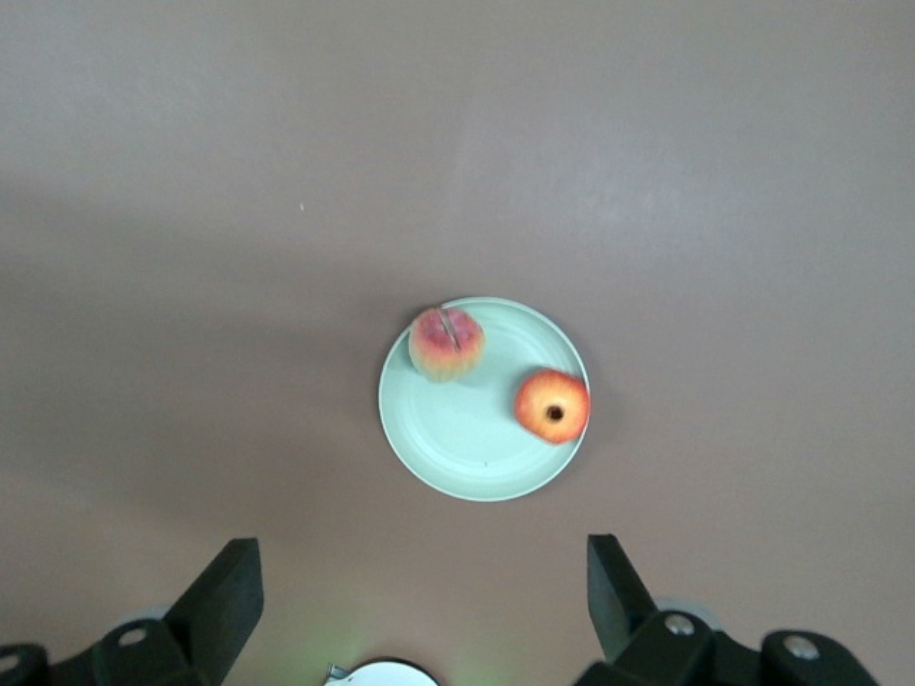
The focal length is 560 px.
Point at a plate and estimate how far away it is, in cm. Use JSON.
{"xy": [455, 435], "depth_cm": 61.6}
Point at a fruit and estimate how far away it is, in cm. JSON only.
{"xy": [554, 399], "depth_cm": 54.3}
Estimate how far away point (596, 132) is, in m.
0.546
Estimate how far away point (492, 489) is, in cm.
61.3
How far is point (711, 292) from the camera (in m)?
0.566
